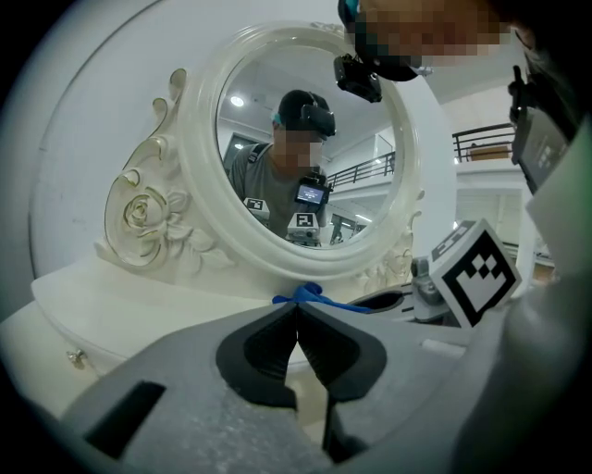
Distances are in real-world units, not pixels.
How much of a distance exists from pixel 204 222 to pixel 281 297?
179mm

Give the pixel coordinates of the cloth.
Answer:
(310, 294)

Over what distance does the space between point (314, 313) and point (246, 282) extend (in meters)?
0.17

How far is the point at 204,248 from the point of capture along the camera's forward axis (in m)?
0.18

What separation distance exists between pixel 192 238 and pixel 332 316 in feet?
0.66

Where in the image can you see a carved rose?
(141, 212)

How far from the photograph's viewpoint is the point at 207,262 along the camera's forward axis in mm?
188

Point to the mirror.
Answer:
[304,149]

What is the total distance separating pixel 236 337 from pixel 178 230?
0.19 meters

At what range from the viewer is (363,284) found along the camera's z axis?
30.4cm

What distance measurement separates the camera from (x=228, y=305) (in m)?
0.21

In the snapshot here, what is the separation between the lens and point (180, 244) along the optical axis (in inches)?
6.84

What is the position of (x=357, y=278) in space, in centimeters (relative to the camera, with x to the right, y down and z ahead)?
(13.5, 9.9, 29.7)

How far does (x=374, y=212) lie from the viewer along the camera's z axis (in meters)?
0.30

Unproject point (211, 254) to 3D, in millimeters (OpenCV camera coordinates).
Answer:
(-125, 29, 184)

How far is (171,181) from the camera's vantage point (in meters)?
0.15

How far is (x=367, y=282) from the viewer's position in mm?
305

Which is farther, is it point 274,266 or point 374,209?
point 374,209

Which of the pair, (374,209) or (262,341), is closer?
(262,341)

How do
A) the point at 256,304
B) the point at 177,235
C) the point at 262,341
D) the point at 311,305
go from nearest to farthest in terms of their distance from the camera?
the point at 262,341 < the point at 311,305 < the point at 177,235 < the point at 256,304
